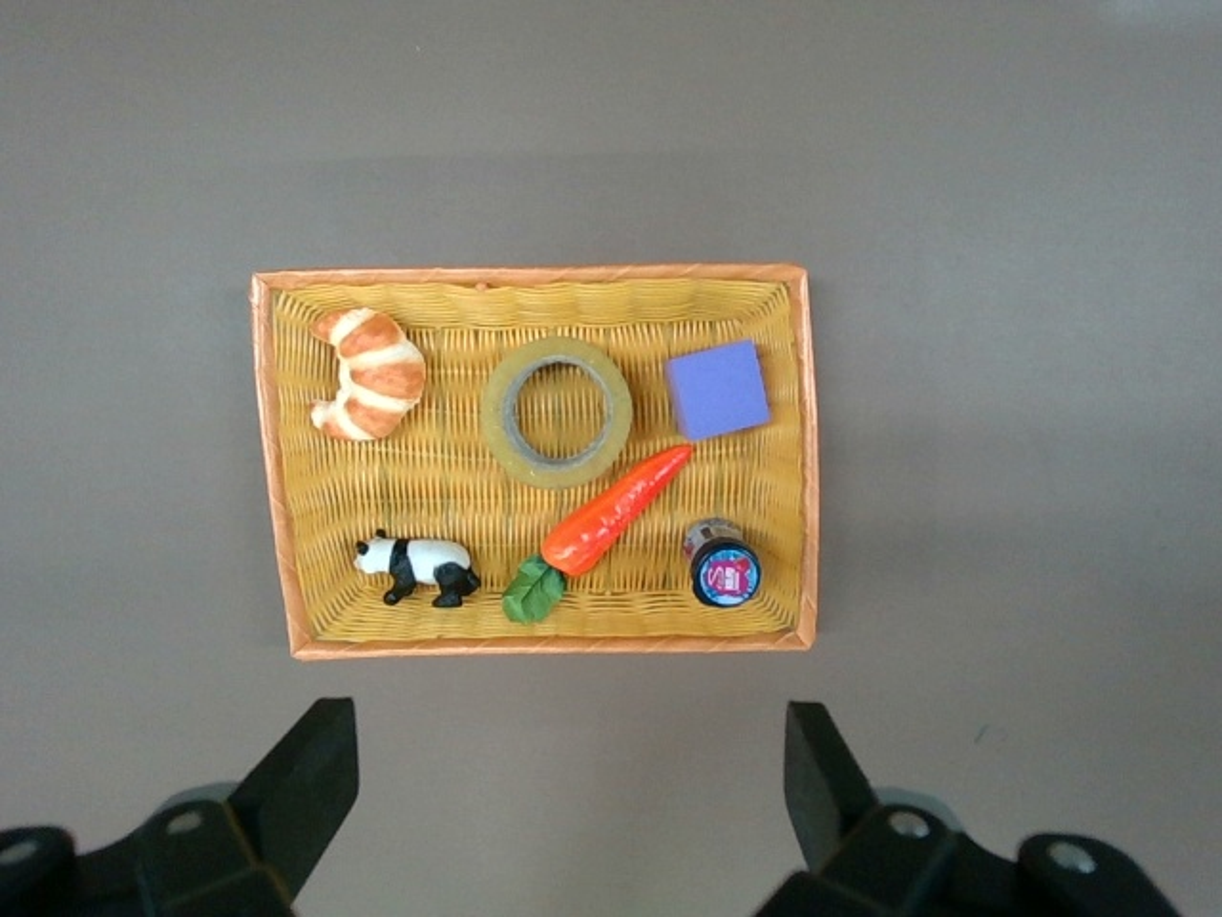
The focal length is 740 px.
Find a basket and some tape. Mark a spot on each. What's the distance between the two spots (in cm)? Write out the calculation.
Basket: pixel (426, 482), depth: about 59.5 cm
Tape: pixel (537, 469), depth: about 54.6 cm
Gap in the image plane: about 9.5 cm
Depth gap = 59.5 - 54.6 = 4.9 cm
Straight-line distance = sqrt(gap in the image plane^2 + depth gap^2) = sqrt(9.5^2 + 4.9^2) = 10.7 cm
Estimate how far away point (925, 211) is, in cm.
58.0
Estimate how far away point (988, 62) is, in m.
0.566
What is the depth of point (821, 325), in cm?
59.0
